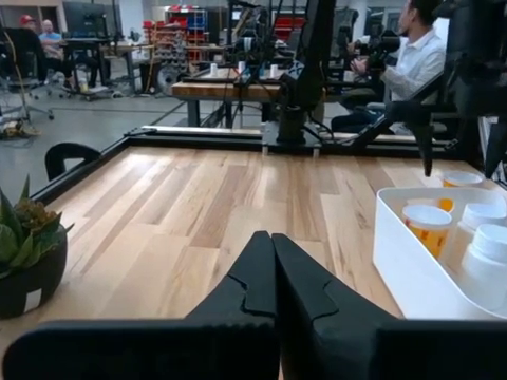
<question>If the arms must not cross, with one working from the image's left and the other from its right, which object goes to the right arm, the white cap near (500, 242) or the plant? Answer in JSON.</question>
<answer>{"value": "the white cap"}</answer>
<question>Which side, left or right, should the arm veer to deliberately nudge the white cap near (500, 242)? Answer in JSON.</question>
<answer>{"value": "right"}</answer>
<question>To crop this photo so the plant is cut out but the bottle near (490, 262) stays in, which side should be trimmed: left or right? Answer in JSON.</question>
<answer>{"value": "left"}</answer>
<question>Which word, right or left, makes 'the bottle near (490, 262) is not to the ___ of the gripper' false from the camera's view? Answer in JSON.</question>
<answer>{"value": "right"}</answer>
